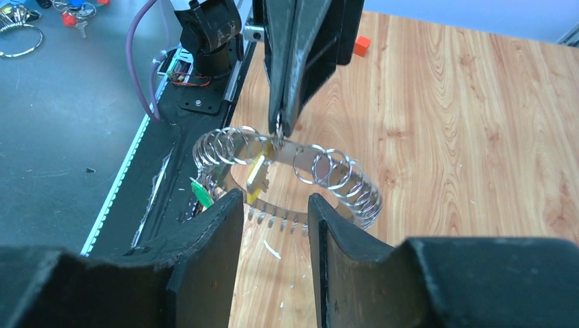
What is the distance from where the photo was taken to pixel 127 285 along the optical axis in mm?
47

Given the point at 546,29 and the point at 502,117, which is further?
the point at 546,29

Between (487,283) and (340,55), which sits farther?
(340,55)

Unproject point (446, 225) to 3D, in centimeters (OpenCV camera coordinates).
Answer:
(24.3, 9.6, 44.1)

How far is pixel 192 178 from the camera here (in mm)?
445

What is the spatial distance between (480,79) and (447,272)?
2.267 ft

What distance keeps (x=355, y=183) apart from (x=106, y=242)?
1.216 ft

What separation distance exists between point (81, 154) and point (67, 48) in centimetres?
24.1

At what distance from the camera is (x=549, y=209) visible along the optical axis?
464 millimetres

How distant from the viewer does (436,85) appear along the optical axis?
0.570 metres

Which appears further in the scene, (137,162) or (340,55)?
(137,162)

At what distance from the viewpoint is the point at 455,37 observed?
0.638 metres

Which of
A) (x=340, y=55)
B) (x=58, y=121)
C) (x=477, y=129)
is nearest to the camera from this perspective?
(x=340, y=55)

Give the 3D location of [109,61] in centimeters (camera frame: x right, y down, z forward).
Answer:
(-32.8, -18.7, 53.8)

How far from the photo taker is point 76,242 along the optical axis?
0.392m

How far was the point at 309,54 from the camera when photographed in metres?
0.170

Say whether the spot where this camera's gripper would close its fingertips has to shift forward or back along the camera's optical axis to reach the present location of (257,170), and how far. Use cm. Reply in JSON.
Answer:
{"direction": "forward", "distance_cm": 2.0}

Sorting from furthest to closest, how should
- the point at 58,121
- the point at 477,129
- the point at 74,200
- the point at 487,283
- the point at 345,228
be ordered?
the point at 477,129, the point at 58,121, the point at 74,200, the point at 345,228, the point at 487,283

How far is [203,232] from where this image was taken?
0.093 meters

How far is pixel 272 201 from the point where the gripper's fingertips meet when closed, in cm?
29.5

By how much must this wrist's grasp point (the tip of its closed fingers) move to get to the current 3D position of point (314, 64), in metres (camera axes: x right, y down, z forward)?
(0.025, -0.083, 0.045)

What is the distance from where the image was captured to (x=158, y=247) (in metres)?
0.082

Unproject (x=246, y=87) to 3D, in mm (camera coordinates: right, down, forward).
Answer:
(-73, -136, 536)

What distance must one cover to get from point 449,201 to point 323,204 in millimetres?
418

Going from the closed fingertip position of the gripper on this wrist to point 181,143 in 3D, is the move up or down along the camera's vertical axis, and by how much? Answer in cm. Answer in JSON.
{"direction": "up", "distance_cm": 4.8}

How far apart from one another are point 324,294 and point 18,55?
0.708 meters

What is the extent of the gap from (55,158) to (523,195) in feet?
2.441
